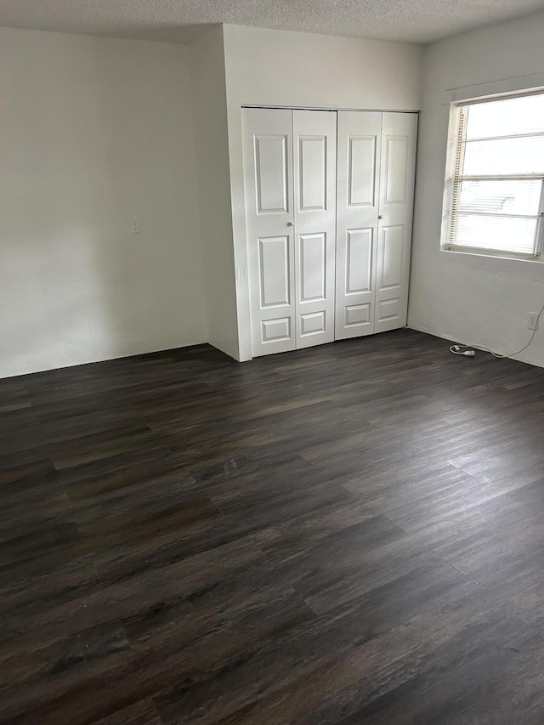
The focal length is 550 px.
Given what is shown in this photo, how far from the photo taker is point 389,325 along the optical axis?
18.0ft

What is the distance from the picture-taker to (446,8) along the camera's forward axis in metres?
3.69

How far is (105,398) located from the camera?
4.04 meters

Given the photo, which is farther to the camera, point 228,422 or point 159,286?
point 159,286

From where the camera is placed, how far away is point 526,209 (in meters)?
4.25

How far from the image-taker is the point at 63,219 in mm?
4426

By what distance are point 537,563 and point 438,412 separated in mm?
1495

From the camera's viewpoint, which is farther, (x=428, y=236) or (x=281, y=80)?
(x=428, y=236)

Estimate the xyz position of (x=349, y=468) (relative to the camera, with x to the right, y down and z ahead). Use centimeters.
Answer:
(42, 57, 296)

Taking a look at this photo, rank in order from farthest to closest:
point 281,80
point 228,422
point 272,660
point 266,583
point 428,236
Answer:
point 428,236, point 281,80, point 228,422, point 266,583, point 272,660

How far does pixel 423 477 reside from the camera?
9.41ft

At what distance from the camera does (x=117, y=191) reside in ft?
15.0

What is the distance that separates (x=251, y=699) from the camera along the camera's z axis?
1.67 meters

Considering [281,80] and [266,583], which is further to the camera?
[281,80]

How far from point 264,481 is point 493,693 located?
56.8 inches

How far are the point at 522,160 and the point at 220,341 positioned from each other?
2.87m

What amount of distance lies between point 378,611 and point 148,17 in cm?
386

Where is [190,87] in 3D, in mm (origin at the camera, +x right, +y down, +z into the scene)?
(-682, -2308, 4617)

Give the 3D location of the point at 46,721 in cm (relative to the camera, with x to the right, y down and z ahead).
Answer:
(-67, 106, 162)

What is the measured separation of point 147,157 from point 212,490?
308cm

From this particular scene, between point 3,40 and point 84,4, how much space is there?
3.00ft

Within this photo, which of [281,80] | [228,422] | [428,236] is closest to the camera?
[228,422]

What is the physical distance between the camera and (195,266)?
5.04m
